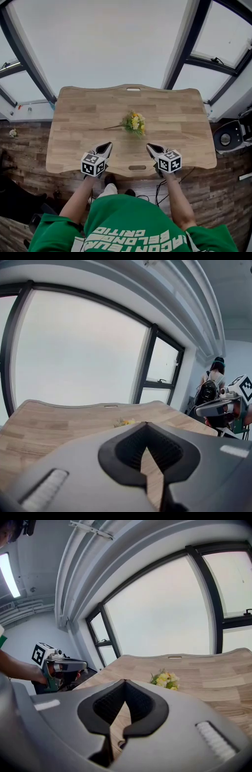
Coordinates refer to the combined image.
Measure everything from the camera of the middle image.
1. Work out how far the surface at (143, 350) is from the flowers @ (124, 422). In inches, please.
39.8 inches
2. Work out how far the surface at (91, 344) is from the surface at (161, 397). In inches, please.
59.7 inches
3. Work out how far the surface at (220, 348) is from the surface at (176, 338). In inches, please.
51.3 inches
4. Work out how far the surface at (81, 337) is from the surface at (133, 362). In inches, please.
28.3 inches
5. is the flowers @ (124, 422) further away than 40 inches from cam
no
